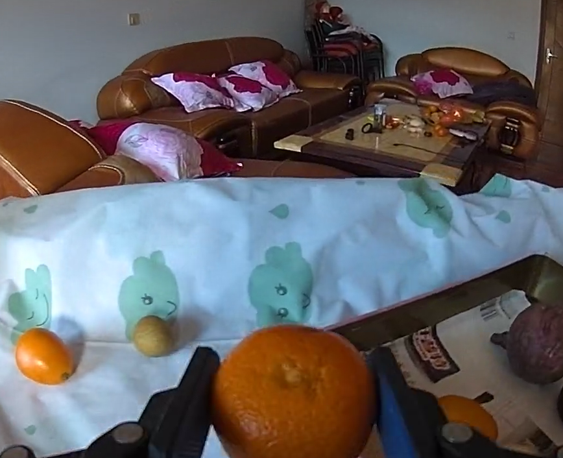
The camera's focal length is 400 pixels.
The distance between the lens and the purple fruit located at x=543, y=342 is 17.2 centimetres.
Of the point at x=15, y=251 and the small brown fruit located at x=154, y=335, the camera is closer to the small brown fruit located at x=154, y=335.
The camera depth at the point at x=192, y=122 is 201.2 centimetres.
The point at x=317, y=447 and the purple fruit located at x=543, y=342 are 15.9 centimetres apart.
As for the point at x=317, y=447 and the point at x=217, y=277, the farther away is the point at x=217, y=277.
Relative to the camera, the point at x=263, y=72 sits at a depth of 293.0 centimetres.
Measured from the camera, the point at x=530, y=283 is 25.2 centimetres away.
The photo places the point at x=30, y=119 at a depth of 101.4 centimetres.
